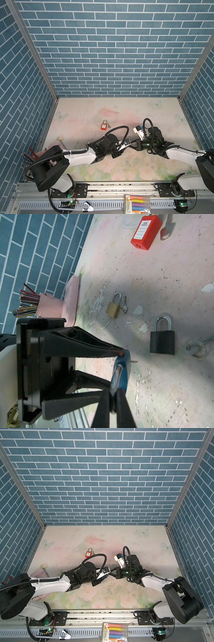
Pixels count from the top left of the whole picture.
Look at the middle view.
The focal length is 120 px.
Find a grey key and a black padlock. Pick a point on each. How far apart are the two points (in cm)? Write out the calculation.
Grey key: pixel (167, 230), depth ≈ 20.0 cm
Black padlock: pixel (162, 341), depth ≈ 15.7 cm
Offset across the image ≈ 16.9 cm
Depth offset = 20.0 - 15.7 = 4.3 cm
Straight-line distance = √(offset across the image² + depth offset²) = √(16.9² + 4.3²) = 17.4 cm
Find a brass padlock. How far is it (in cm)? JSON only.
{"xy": [113, 308], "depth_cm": 25.9}
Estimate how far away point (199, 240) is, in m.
0.158
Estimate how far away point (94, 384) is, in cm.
15.1
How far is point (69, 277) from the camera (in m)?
0.643
